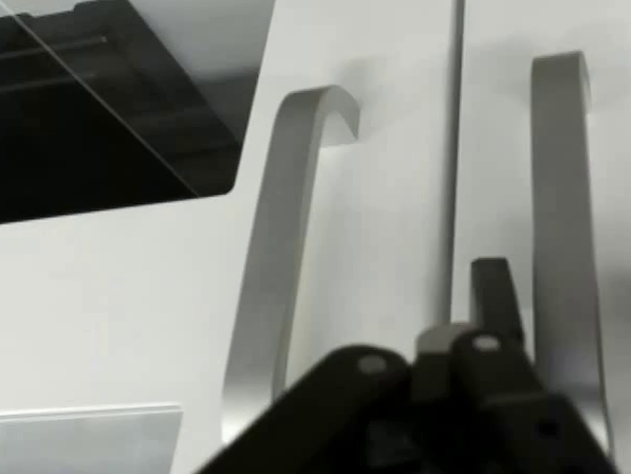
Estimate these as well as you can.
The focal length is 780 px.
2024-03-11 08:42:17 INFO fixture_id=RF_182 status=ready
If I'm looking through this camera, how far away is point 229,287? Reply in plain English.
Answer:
Depth: 8.3 inches.
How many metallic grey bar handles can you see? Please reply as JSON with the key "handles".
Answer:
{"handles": 2}
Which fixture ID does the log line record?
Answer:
RF_182
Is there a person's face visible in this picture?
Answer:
No, there isn't.
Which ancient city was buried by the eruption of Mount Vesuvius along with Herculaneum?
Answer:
Pompeii
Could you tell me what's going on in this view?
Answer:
The camera looks closely at smooth white panels with grey metallic bar handles on either side of a dark seam. A glossy black panel with reflections is at the upper left, and a lighter grey panel is at the lower left. The dark gripper reaches in from the bottom edge.
